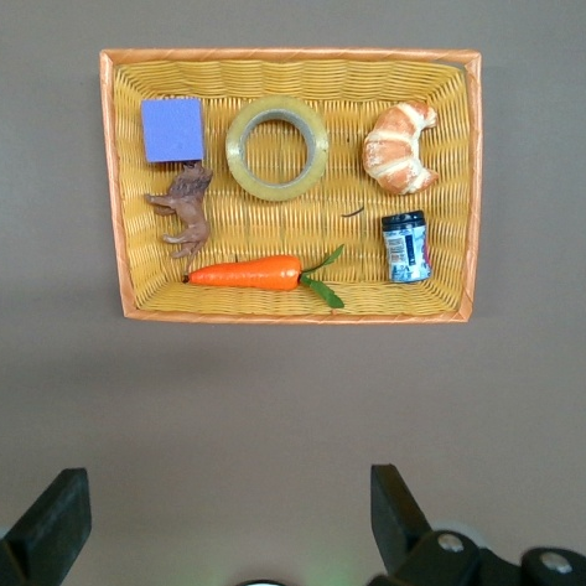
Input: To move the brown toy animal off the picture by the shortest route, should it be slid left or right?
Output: left
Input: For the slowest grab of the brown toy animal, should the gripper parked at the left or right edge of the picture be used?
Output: right
